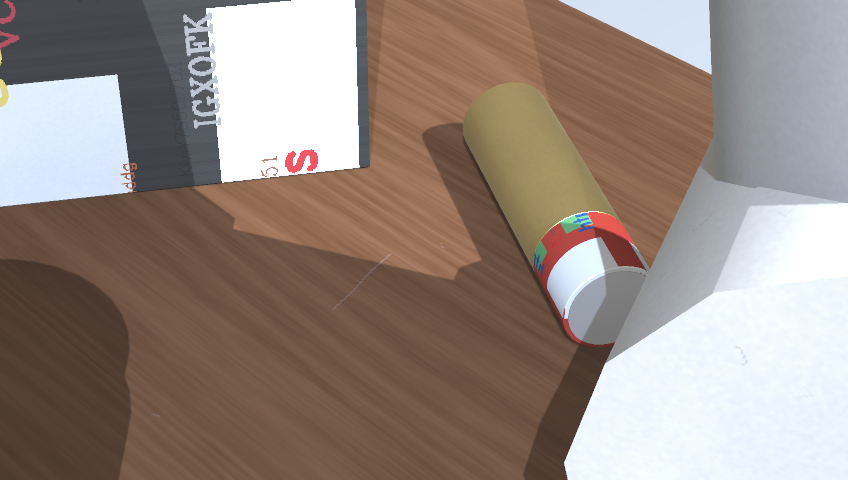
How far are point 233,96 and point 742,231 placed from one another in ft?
0.74

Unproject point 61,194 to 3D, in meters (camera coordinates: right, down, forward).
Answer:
(-0.082, -0.010, 0.373)

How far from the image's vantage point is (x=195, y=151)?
373mm

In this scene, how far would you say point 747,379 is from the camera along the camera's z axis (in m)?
0.15

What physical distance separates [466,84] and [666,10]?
6.7cm

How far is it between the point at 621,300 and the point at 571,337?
0.01 meters

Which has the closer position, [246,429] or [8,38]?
[246,429]

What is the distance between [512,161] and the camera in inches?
14.04

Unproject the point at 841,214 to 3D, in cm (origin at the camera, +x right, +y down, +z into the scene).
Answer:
(3.8, -0.2, 15.0)

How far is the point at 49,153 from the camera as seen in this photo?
0.37 metres

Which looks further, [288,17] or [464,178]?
[464,178]

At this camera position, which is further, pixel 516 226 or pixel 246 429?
pixel 516 226

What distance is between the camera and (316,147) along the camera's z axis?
1.241ft

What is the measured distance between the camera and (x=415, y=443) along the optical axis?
31.5 cm

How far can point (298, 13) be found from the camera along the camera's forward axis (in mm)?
356

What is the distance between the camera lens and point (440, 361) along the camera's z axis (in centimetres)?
33.3

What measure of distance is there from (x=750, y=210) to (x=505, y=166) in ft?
0.66

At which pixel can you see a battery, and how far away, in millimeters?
[556, 212], 340 millimeters
